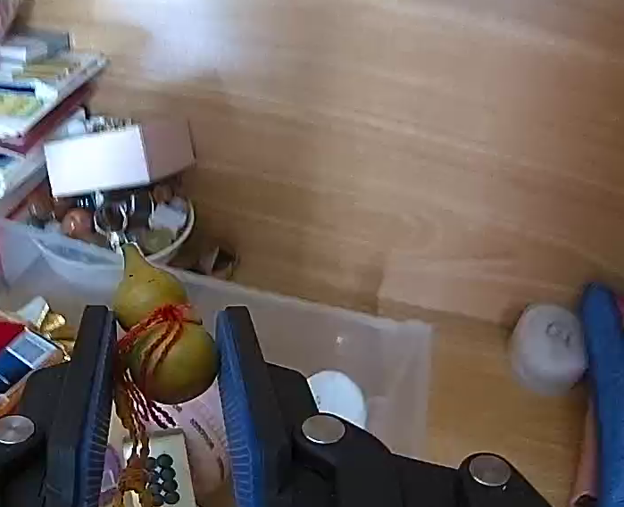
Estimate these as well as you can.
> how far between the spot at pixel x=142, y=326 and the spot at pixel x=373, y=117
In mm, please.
Roughly 260 mm
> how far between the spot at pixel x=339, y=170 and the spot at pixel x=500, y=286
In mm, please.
Roughly 147 mm
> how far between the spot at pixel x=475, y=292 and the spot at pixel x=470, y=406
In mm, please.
Roughly 88 mm
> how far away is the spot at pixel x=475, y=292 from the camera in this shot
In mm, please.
Roughly 395 mm
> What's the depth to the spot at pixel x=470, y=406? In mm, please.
Roughly 343 mm
